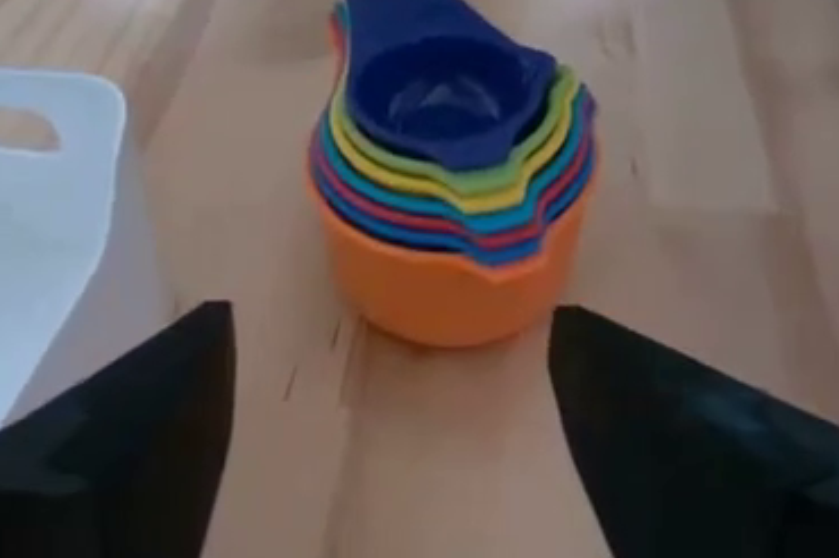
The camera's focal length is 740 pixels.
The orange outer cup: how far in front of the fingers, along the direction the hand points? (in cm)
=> Approximately 8.4 centimetres
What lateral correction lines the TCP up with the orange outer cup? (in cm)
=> 1.9 centimetres right
